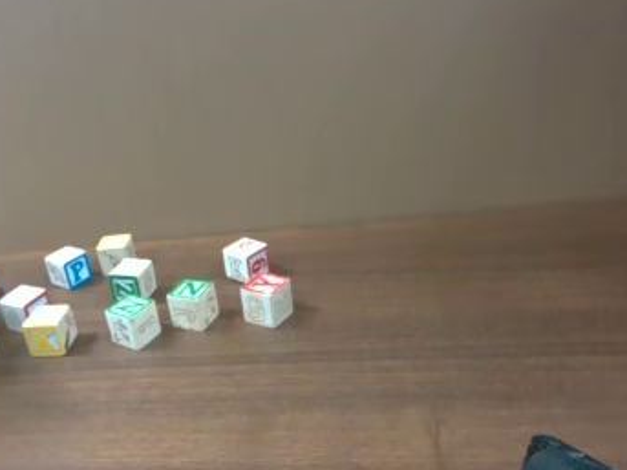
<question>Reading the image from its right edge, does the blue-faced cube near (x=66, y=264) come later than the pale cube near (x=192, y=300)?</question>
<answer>yes</answer>
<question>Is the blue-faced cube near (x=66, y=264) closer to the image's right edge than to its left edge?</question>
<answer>no</answer>
